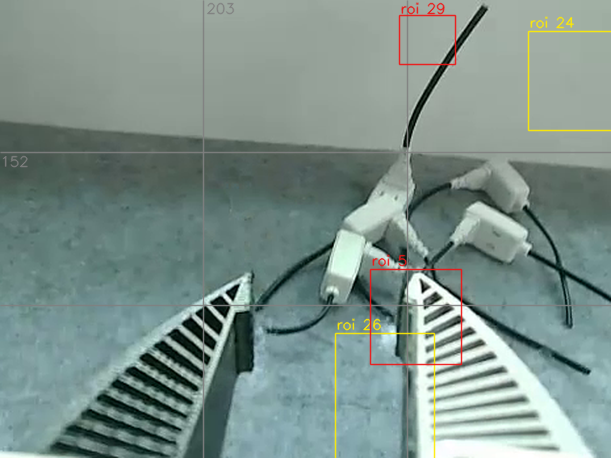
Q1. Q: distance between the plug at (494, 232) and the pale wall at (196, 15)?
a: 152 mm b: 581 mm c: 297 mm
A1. c

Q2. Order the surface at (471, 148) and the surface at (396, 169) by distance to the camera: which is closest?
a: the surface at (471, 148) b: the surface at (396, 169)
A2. b

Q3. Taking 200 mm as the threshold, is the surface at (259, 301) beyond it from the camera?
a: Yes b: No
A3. a

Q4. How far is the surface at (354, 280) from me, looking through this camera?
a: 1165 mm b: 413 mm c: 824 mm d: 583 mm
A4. b

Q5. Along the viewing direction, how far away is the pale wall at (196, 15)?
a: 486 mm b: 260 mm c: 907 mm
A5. a

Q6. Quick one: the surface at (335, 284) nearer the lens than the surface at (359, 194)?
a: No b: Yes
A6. b

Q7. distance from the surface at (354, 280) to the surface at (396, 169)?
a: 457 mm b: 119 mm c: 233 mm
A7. b

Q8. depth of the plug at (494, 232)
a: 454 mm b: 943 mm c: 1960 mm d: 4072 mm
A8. a

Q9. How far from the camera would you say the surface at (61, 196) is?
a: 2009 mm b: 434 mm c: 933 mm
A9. b

